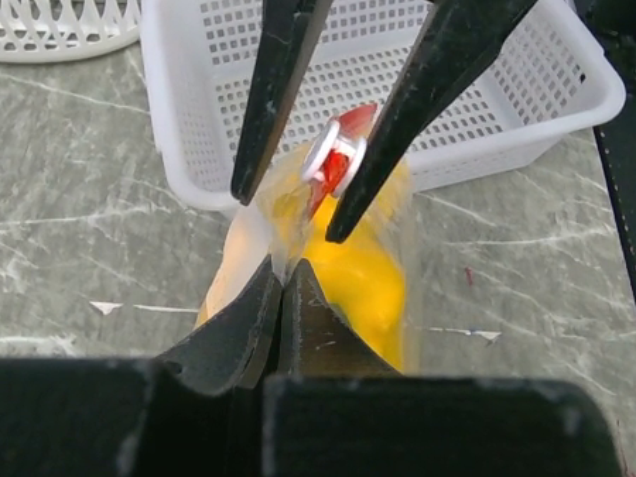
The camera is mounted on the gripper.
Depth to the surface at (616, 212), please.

~482 mm

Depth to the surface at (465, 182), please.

~495 mm

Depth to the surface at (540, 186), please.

~493 mm

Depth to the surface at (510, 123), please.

~519 mm

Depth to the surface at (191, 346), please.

~87 mm

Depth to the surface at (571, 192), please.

~489 mm

